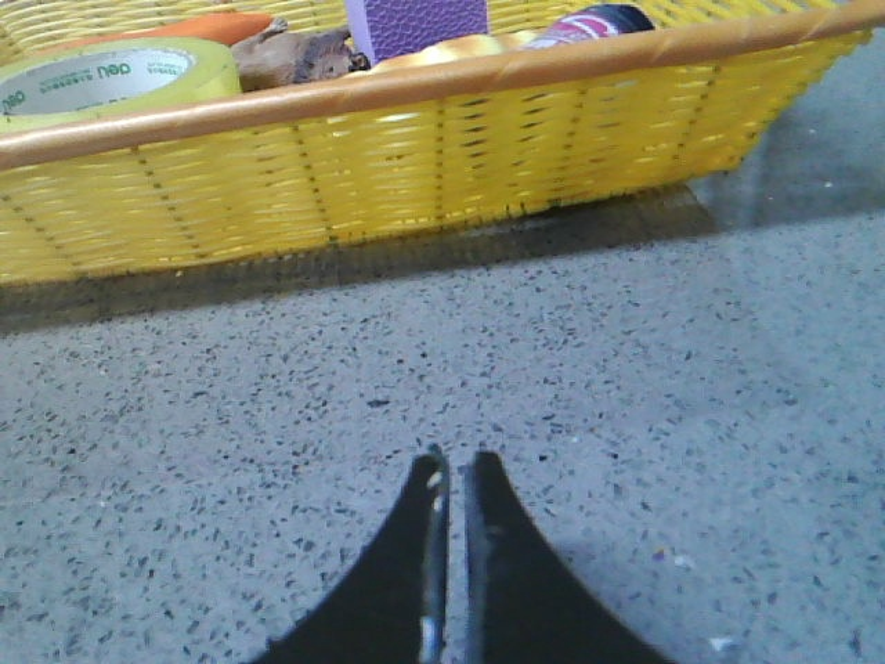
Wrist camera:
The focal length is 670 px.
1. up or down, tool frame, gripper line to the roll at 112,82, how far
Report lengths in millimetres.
Up by 62 millimetres
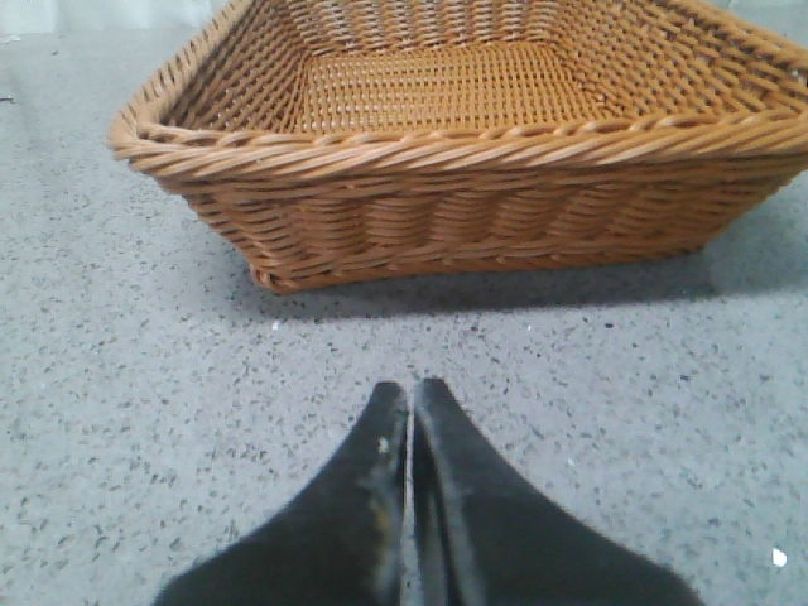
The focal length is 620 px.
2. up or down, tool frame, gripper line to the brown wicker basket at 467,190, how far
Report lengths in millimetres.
Up by 30 millimetres
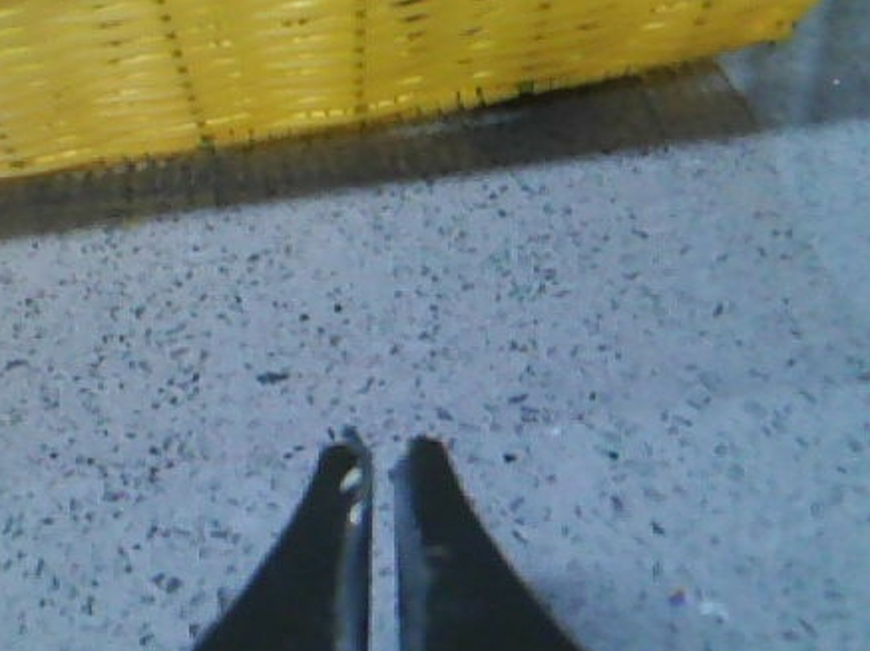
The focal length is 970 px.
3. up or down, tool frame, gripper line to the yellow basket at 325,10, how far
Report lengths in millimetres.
Up by 45 millimetres
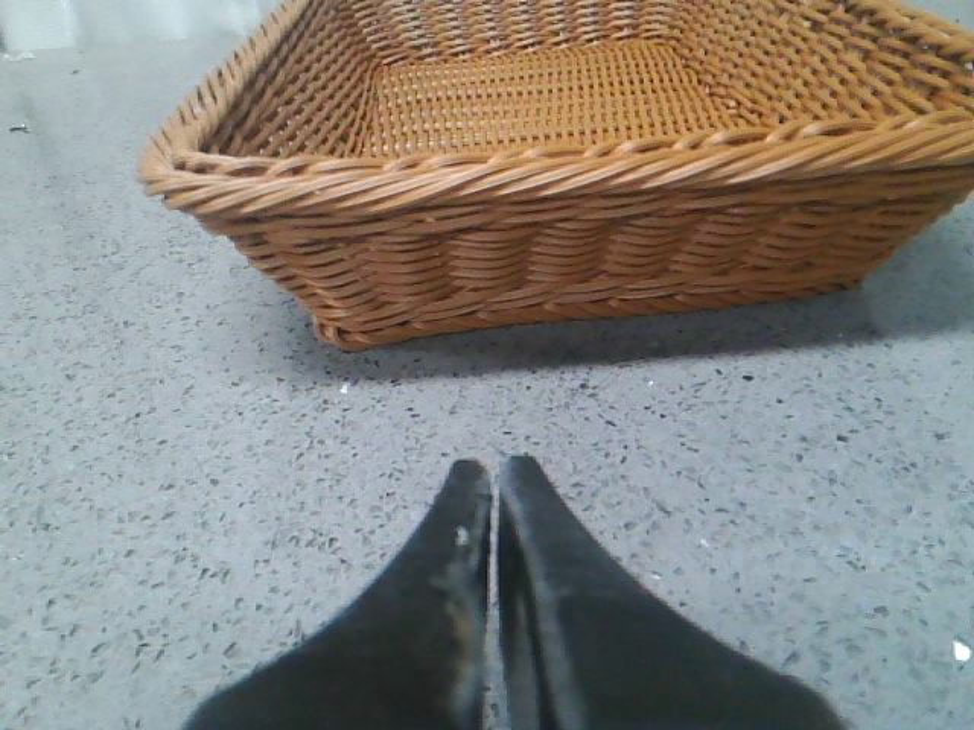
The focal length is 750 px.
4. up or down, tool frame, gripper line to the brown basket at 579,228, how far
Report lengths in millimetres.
Up by 29 millimetres
